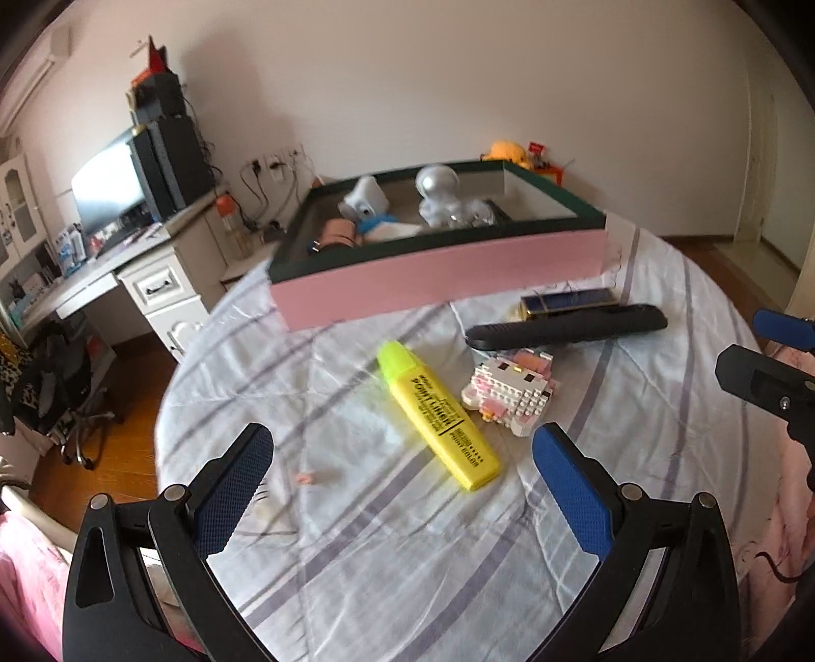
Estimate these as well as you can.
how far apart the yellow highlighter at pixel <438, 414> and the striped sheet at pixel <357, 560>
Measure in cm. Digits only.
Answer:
8.1
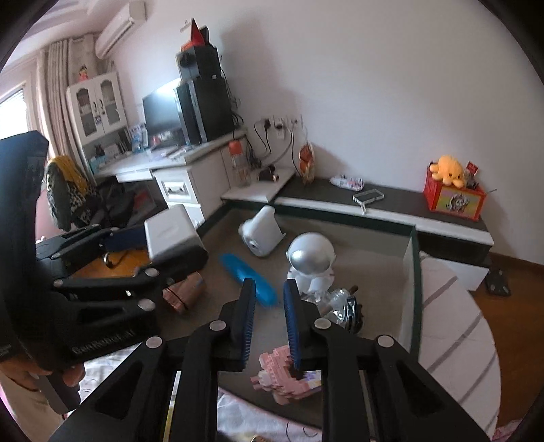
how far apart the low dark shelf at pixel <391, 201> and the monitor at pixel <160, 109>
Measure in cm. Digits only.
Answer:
157.1
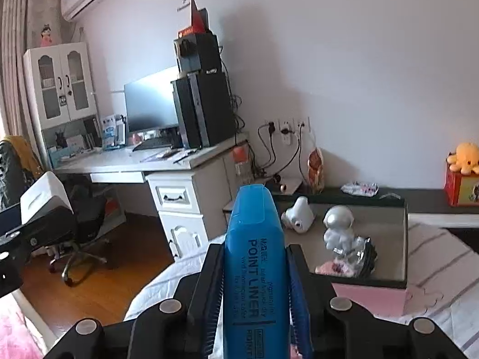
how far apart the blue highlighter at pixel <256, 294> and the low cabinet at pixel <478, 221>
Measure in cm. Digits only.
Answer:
120.1
